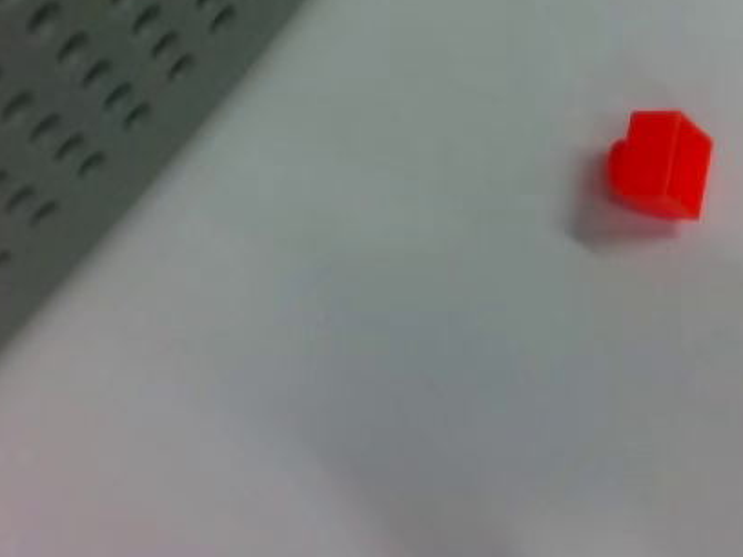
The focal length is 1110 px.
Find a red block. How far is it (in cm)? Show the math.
Location: (658, 170)
Edges: (649, 213), (668, 111)
Apparent size = √((668 − 649)² + (213 − 111)²) = 104 px
Real size ≈ 1.9 cm
Distance from the camera = focal length × real size / apparent size = 1110 × 1.9 / 104 = 20.3 cm
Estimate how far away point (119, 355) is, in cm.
20.4
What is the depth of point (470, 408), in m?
0.20
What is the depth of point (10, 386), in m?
0.20
